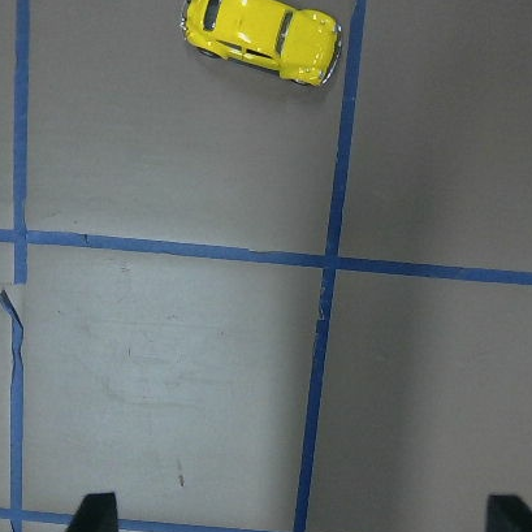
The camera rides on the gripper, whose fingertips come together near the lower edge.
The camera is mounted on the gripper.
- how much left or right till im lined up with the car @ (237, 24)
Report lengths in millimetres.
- left 24 mm
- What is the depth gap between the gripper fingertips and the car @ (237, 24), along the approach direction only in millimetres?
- about 272 mm
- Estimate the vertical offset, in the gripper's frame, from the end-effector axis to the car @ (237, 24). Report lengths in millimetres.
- up 209 mm
